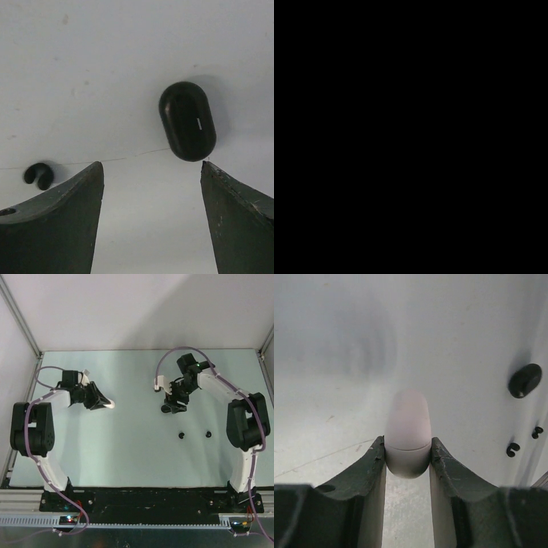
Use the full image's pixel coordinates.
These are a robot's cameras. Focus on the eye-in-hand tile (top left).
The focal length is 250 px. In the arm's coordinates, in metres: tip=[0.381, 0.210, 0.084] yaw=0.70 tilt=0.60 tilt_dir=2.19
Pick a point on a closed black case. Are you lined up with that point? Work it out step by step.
Closed black case: pixel (188, 120)
Where the gripper would land if lowered straight down: (147, 134)
Error right in the picture: about 0.030 m
Error up in the picture: about 0.018 m
Picture right, in the arm's axes = (cos(yaw), sin(yaw)) = (cos(0.70), sin(0.70)) = (0.765, 0.644)
Picture up, in the arm's axes = (-sin(yaw), cos(yaw)) = (-0.644, 0.765)
Move = error right * picture right + error up * picture up = 0.030 * (0.765, 0.644) + 0.018 * (-0.644, 0.765) = (0.011, 0.033) m
Target = tip + move = (0.381, 0.210) + (0.011, 0.033) = (0.392, 0.243) m
Distance to move = sqrt(0.011^2 + 0.033^2) = 0.035 m
Lined up (within 0.02 m)? 0.035 >= 0.02, so no
